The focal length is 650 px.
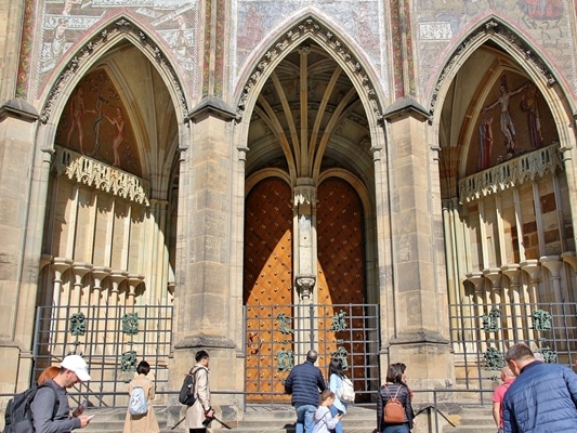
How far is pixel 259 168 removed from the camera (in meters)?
17.0

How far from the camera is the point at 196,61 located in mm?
12173

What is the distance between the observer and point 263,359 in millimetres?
15373

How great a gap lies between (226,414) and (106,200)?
19.5 feet

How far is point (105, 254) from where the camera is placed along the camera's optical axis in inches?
540

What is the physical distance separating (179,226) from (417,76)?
5.13 meters

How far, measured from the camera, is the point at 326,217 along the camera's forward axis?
54.5 feet

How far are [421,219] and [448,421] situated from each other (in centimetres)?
340

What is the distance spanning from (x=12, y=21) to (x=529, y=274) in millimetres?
11101

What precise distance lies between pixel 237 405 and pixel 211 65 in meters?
6.02

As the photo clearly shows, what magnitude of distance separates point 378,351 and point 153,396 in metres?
5.64

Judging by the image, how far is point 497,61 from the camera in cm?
1383

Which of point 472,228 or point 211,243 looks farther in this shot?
point 472,228

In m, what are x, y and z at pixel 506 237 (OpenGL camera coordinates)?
(4.56, -0.44, -13.62)

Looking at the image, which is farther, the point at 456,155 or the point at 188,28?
the point at 456,155

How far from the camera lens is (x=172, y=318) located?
11.1 m

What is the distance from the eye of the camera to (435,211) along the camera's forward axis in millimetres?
11516

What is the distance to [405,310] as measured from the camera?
1085 cm

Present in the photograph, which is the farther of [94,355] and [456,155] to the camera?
[456,155]

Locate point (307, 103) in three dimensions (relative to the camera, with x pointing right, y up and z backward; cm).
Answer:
(49, 283, -1631)

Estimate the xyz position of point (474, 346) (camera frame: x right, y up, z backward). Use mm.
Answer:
(3966, -2778, -13847)
